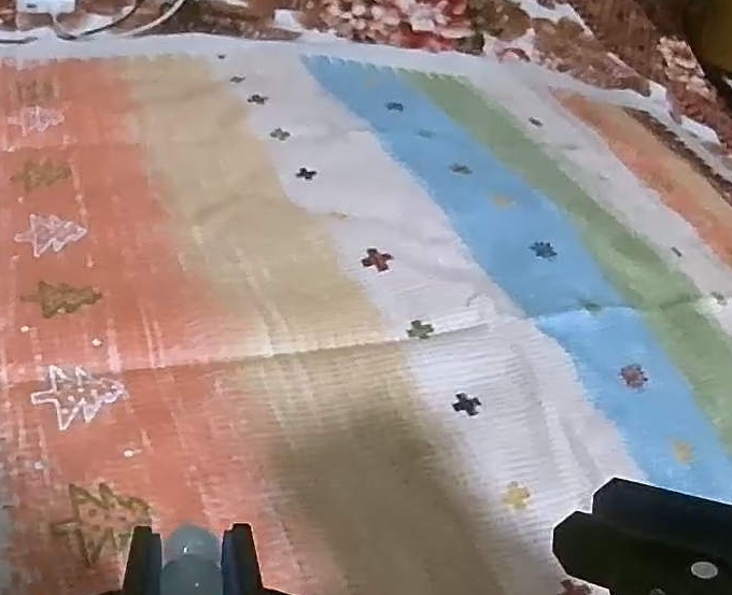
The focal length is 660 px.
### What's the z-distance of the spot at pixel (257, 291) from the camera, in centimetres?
around 37.3 centimetres

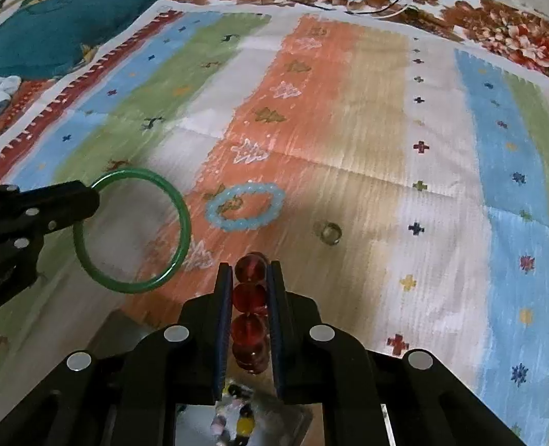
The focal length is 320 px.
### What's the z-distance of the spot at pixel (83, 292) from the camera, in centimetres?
around 25.0 centimetres

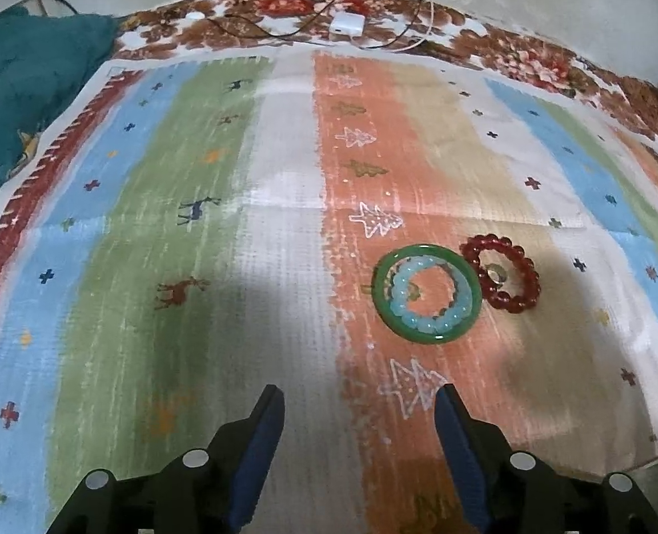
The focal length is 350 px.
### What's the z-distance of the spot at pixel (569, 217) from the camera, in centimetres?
around 31.3 centimetres

